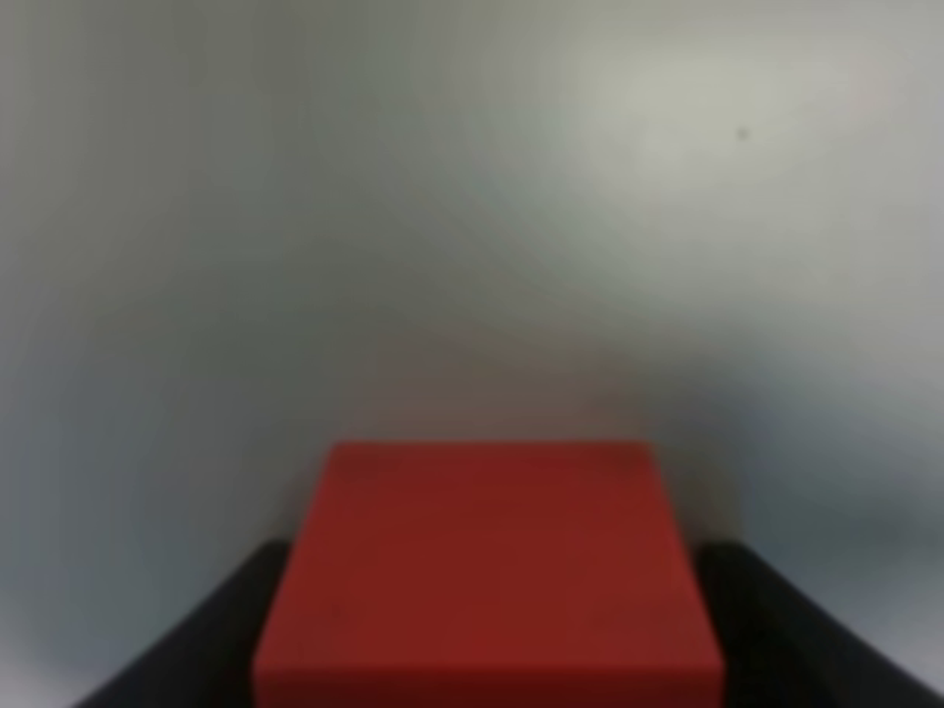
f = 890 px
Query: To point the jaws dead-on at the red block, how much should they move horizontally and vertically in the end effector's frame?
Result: 0.5 cm left, then 1.8 cm up
